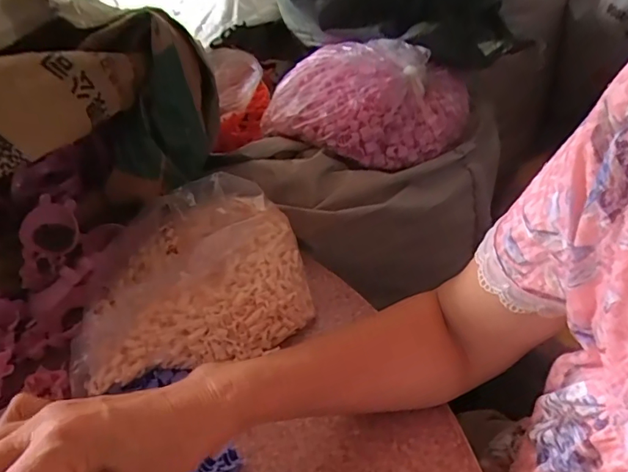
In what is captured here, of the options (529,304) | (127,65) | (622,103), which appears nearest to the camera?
(622,103)

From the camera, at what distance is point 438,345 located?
0.376m

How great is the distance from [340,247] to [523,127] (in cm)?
78.2

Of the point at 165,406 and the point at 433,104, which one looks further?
the point at 433,104

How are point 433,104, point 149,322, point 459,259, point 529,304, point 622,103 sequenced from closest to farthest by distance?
point 622,103
point 529,304
point 149,322
point 433,104
point 459,259

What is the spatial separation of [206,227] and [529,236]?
34.5 cm

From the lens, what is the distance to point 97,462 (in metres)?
0.232

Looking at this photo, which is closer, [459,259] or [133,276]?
[133,276]

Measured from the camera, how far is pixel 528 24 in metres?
1.003

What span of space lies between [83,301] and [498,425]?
1.674 ft

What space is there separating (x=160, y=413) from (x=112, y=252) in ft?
1.058

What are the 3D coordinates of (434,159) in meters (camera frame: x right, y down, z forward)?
(0.165, -0.104, 0.654)

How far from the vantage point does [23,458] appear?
220 millimetres

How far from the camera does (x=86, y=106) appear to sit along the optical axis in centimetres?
44.7

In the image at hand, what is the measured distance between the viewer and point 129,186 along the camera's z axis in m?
0.580

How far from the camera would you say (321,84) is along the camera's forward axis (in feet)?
2.226

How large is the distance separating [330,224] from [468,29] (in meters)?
0.434

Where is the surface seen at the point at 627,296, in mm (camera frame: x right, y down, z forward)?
(159, 31, 243)

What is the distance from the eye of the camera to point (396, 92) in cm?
64.2

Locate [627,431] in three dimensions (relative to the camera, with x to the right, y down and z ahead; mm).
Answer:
(166, 104, 253)

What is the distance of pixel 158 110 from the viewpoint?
554mm

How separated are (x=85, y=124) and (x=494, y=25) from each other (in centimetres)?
68.1

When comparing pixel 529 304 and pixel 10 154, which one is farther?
pixel 10 154
